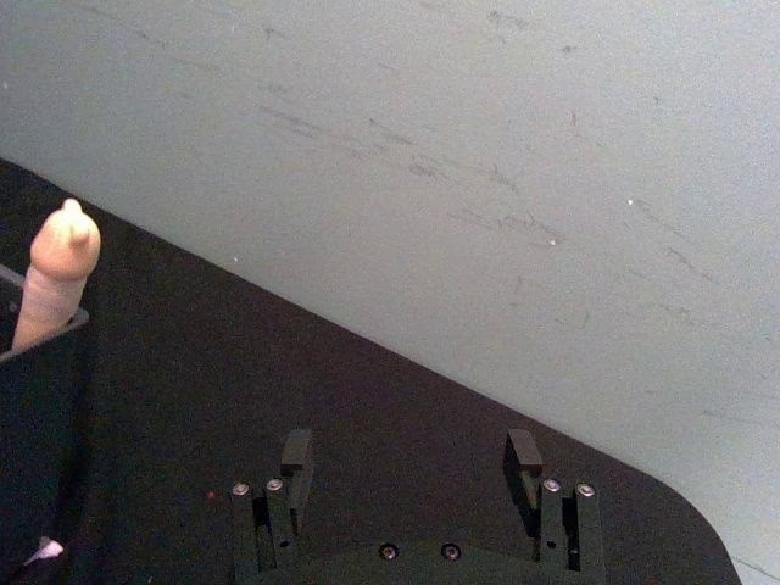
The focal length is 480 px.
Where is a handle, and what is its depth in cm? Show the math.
Position in the image: (60, 276)
Edge pixels: (46, 340), (75, 200)
Apparent size = √((75 - 46)² + (340 - 200)²) = 143 px
Physical size ≈ 4.6 cm
Distance = focal length × physical size / apparent size = 480 × 4.6 / 143 = 15.4 cm
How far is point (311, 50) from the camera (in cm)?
38.3
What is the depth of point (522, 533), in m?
0.324
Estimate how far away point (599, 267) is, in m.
0.379
